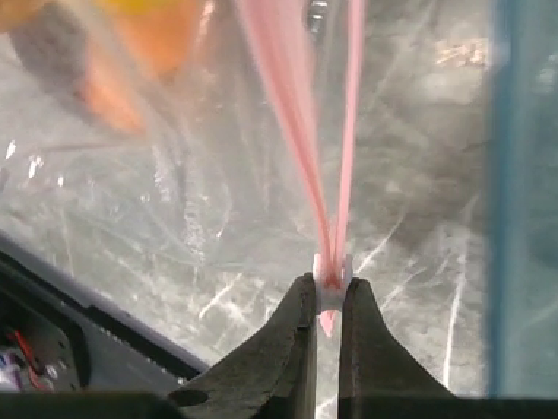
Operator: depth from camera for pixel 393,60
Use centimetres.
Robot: In camera coordinates, pixel 393,60 has a depth of 15.8cm.
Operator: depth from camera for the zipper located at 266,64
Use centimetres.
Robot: In camera coordinates, the zipper located at 266,64 has a depth of 18.4cm.
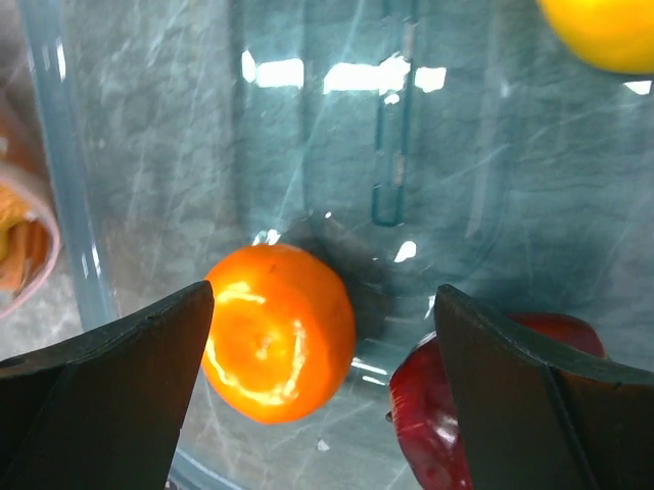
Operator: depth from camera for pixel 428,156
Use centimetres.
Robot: In camera coordinates, pixel 428,156 has a depth of 18.2cm.
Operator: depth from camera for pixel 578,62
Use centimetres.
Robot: In camera coordinates, pixel 578,62 has a depth of 15.0cm.
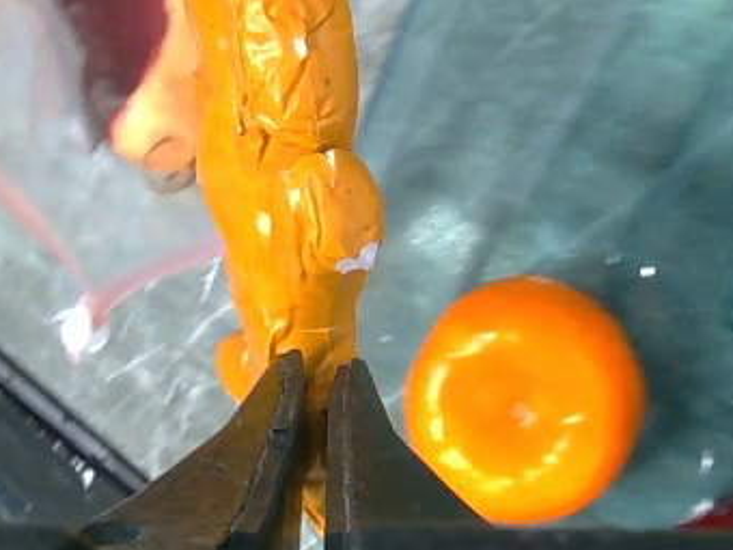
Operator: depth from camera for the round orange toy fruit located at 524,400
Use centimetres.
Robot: In camera coordinates, the round orange toy fruit located at 524,400 has a depth of 27.8cm.
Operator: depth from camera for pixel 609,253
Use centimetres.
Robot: In camera coordinates, pixel 609,253 has a depth of 31.5cm.
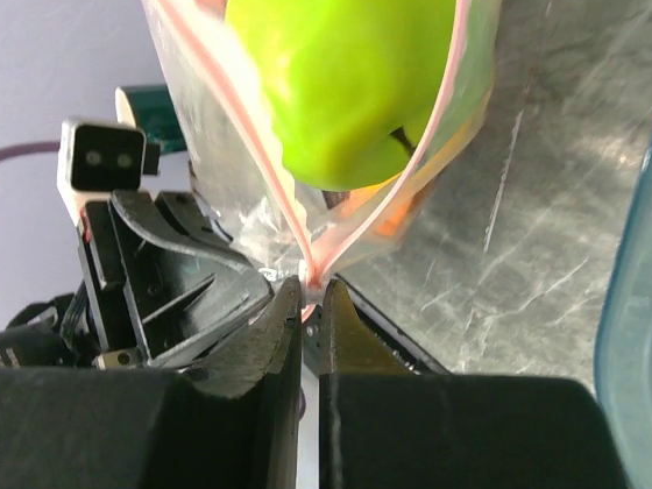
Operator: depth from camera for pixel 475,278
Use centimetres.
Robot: In camera coordinates, pixel 475,278 has a depth of 28.7cm.
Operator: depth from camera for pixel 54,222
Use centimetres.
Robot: In camera coordinates, pixel 54,222 has a depth of 64.2cm.
